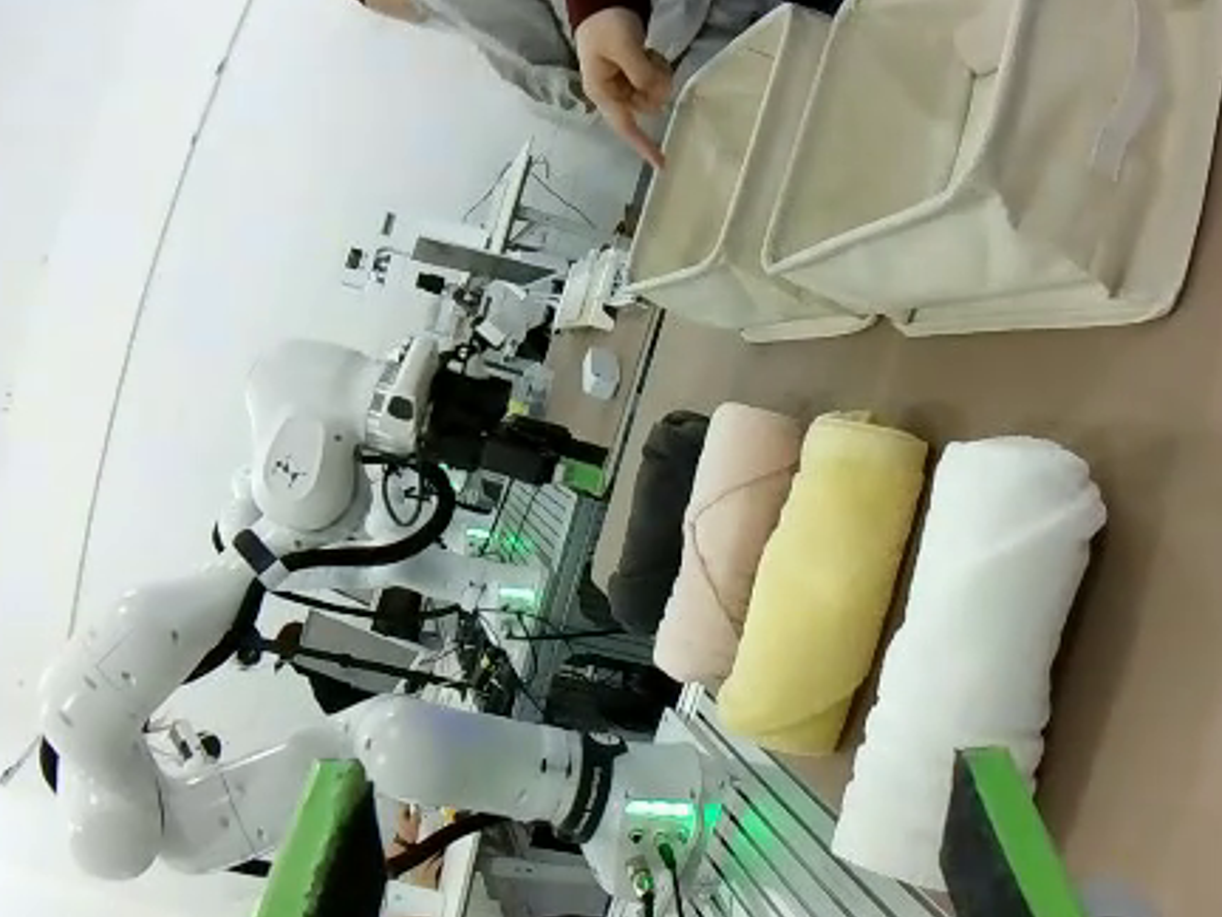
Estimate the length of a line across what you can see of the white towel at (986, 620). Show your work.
Actual size: about 20.9 cm
Endpoints: (913, 881), (1037, 439)
Size in the image = sqrt((1037 - 913)^2 + (881 - 439)^2) = 459 px
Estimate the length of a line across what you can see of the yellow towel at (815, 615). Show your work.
Actual size: about 20.9 cm
Endpoints: (774, 749), (875, 425)
Size in the image = sqrt((875 - 774)^2 + (749 - 425)^2) = 339 px
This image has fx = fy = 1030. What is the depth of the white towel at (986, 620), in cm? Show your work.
Distance = focal length * actual size / size in the image = 1030 * 20.9 / 459 = 46.9 cm
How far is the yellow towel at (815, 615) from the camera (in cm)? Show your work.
Distance = focal length * actual size / size in the image = 1030 * 20.9 / 339 = 63.5 cm
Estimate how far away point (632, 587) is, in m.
1.111
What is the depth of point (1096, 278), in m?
0.454
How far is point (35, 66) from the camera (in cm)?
369.0
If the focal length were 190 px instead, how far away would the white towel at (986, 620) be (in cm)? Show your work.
Distance = focal length * actual size / size in the image = 190 * 20.9 / 459 = 8.7 cm
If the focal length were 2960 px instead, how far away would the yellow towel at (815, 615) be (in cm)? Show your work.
Distance = focal length * actual size / size in the image = 2960 * 20.9 / 339 = 182.5 cm
